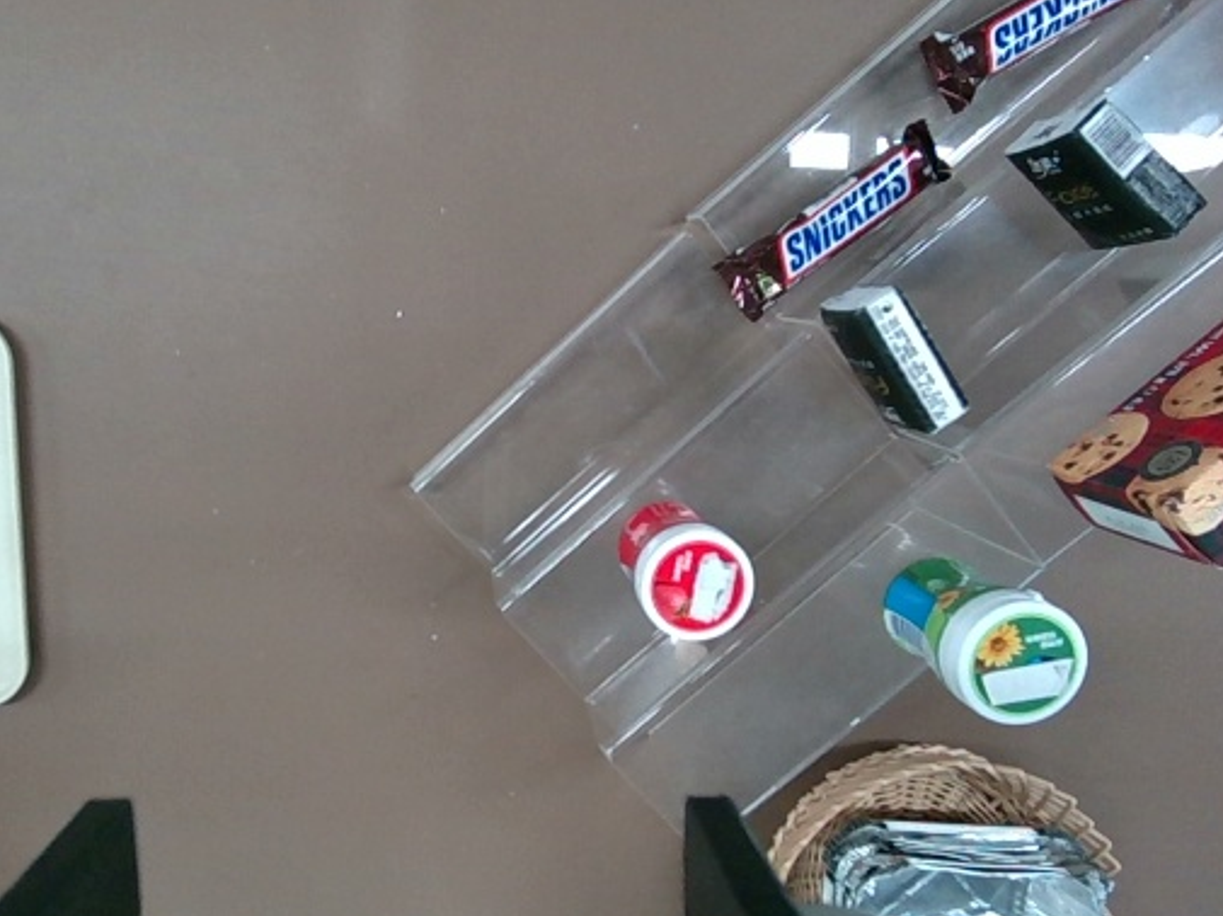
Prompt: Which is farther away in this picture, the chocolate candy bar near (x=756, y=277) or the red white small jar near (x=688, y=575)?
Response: chocolate candy bar

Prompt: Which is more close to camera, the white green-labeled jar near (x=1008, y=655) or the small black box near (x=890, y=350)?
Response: white green-labeled jar

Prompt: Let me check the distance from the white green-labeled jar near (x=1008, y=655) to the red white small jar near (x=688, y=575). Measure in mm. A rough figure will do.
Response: 124

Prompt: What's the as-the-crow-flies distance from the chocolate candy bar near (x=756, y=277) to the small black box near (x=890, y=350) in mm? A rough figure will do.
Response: 103

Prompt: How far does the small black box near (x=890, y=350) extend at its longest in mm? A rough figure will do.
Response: 77

